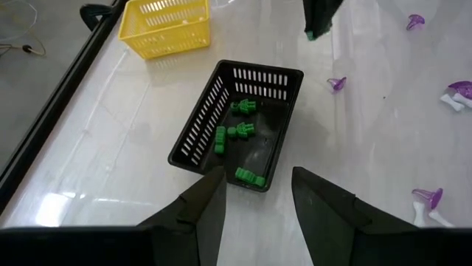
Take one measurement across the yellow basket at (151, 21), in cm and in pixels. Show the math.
Real size ≈ 14.8 cm
Opposite edges: (119, 29), (209, 29)
Size in pixels = 209 - 119 = 90 px
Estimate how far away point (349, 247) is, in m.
0.062
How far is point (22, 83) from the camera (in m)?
1.873
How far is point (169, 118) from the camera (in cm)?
35.3
